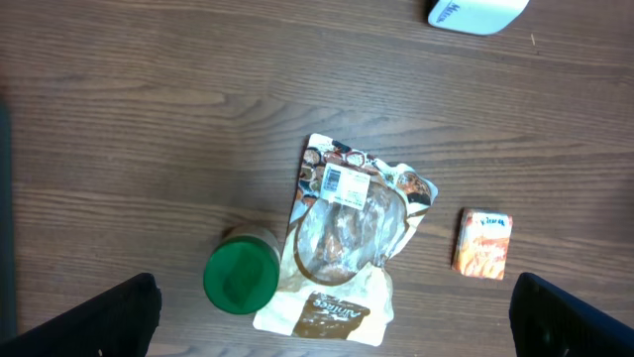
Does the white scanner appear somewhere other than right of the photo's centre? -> No.
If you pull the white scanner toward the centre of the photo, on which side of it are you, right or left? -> Left.
